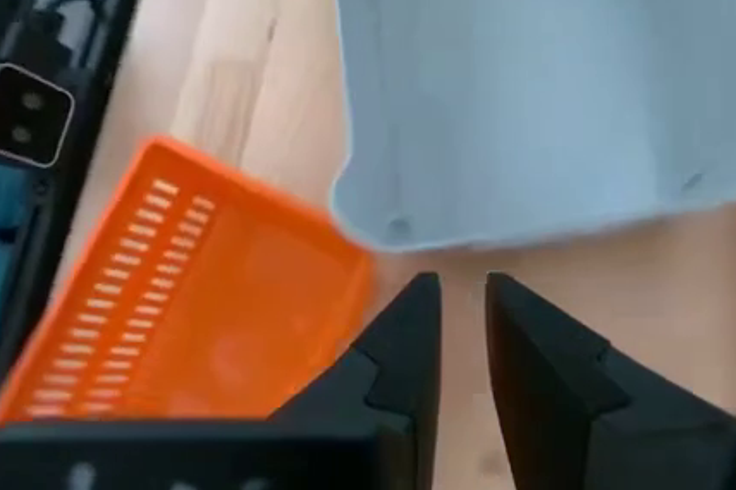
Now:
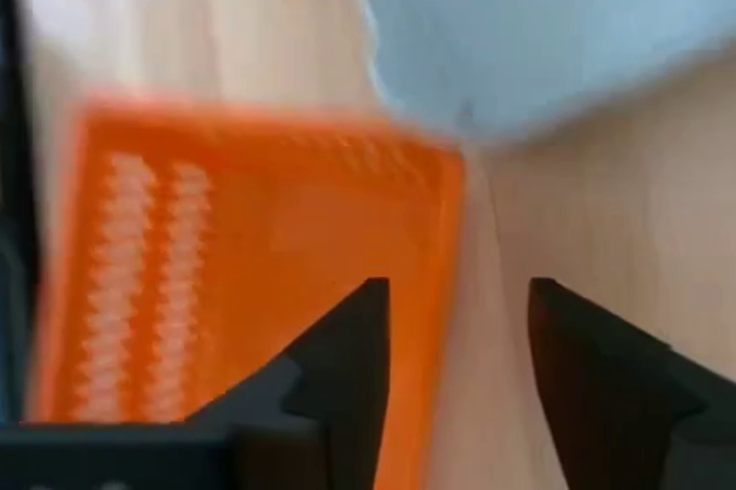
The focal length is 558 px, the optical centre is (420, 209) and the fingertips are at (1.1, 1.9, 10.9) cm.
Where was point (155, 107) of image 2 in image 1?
[197, 157]
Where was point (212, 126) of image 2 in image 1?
[230, 179]
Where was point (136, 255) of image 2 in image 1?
[146, 244]
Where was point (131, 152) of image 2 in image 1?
[169, 175]
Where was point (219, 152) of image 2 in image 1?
[227, 199]
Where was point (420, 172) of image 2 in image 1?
[343, 257]
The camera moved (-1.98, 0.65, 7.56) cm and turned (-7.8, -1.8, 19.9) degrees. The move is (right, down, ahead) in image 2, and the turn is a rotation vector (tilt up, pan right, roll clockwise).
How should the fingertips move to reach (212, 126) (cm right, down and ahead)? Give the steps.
In image 1: (230, 179)
Lens distortion: small
Corrected for the turn = (230, 179) rotated by (7.8, 1.8, -19.9) degrees = (236, 168)
Shift in y = 168 − 126 = 42 px
Pixels from centre = 168 − 209 = -41 px
Depth = (focal length × move down − pixels from centre × move ahead) ÷ shift = (558 × 0.65 − (-41) × 7.56) ÷ 42 = (362.7 − (-309.96)) ÷ 42 = 672.66 ÷ 42 = 16.0 cm
Right of the camera = (x − centre x) × depth ÷ focal length = (212 − 420) × 16.0 ÷ 558 = -6.0 cm
Down from the camera = (y − centre y) × depth ÷ focal length = (126 − 209) × 16.0 ÷ 558 = -2.4 cm
Offset = (right, down, depth) − fingertips = (-6.0, -2.4, 16.0) − (1.1, 1.9, 10.9) = (-7.1, -4.3, 5.1) cm
Between the fingers? no
